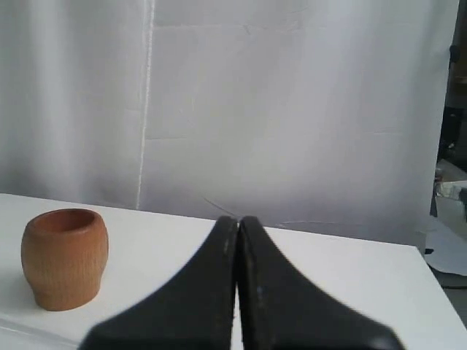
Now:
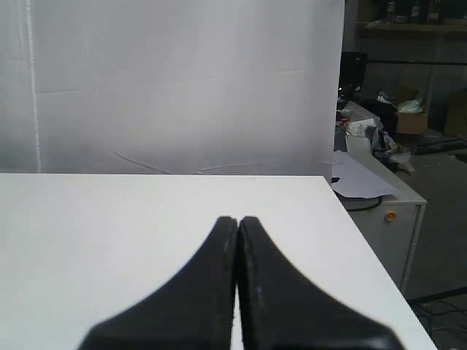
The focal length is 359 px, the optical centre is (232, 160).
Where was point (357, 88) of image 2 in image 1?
[451, 145]
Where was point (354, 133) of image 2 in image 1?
[446, 194]
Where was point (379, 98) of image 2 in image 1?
out of view
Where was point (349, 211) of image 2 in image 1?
[445, 287]
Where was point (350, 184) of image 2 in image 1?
[445, 258]
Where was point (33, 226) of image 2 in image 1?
[133, 262]
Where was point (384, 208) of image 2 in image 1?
out of view
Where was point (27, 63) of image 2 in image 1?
[141, 113]
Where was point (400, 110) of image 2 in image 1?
out of view
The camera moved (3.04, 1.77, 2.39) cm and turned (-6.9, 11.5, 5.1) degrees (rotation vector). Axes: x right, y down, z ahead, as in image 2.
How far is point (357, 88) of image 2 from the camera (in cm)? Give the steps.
Same point in image 1: (451, 145)
Lens distortion: small
Without the rotation = (451, 145) rotated by (6.9, -11.5, -5.1) degrees = (360, 90)
Parallax in x = 360 - 357 = 3 px, too small to triangulate
Depth by eye: about 363.5 cm
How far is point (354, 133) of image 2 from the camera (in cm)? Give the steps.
Same point in image 1: (446, 194)
Lens distortion: small
Without the rotation = (446, 194) rotated by (6.9, -11.5, -5.1) degrees = (358, 135)
Parallax in x = 358 - 354 = 4 px, too small to triangulate
Depth by eye: about 336.7 cm
